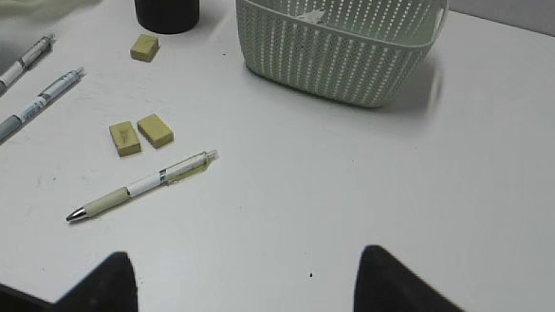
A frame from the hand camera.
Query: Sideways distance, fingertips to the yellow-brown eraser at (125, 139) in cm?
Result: left by 11 centimetres
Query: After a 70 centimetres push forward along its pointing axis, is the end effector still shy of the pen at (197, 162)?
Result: no
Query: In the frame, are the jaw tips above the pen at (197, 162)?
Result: no
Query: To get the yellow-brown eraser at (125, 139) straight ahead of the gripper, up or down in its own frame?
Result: down
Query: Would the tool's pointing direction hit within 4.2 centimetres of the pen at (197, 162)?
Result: no
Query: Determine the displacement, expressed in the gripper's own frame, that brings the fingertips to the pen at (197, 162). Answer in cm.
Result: left by 4 centimetres, down by 9 centimetres, forward by 31 centimetres
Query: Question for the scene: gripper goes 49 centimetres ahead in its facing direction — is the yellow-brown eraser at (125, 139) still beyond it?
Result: no
